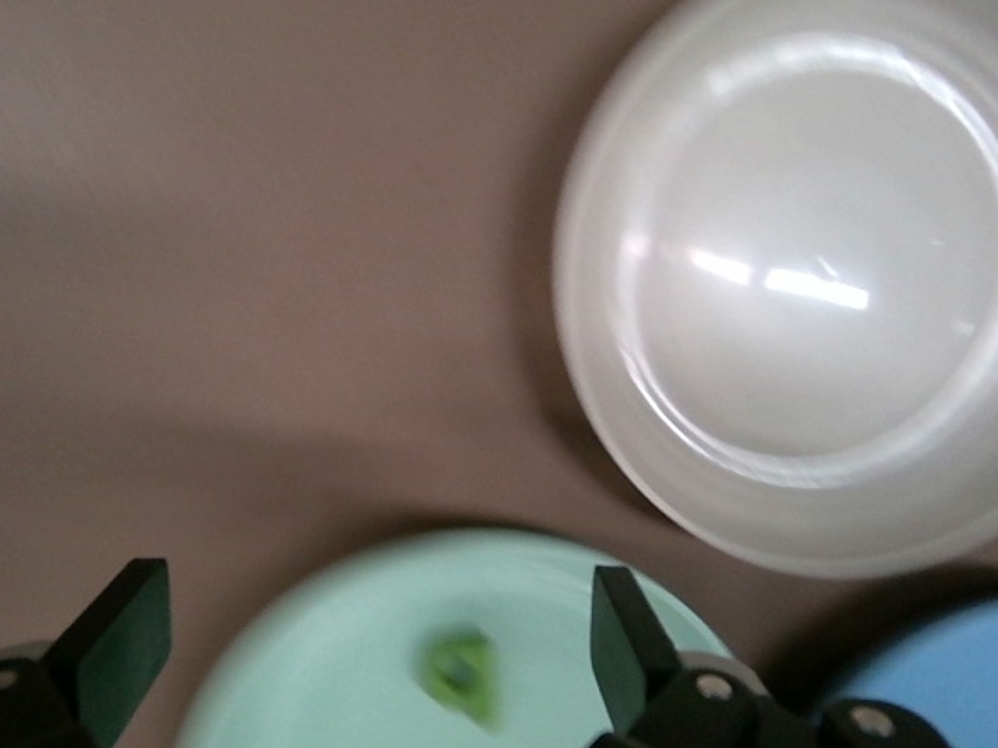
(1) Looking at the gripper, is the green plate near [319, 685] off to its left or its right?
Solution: left
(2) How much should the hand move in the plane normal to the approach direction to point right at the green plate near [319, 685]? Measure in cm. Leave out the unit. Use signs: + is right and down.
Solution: [-2.6, 6.7]
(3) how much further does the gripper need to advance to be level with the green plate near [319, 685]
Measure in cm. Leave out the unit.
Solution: 7.4
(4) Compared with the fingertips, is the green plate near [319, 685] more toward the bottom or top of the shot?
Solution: bottom
